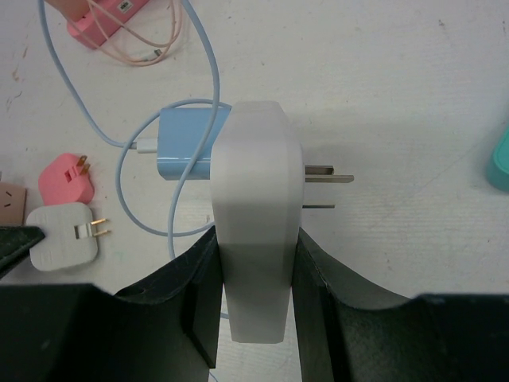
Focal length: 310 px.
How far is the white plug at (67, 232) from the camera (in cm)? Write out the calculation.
Actual size ≈ 6.4 cm
Opposite edges: (64, 204), (71, 266)
Size in the image = √((71 − 64)² + (266 − 204)²) = 62 px
Distance from the camera = focal length × actual size / size in the image = 310 × 6.4 / 62 = 32.0 cm
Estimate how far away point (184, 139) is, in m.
0.177
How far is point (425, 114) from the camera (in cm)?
24.0
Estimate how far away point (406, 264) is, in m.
0.223
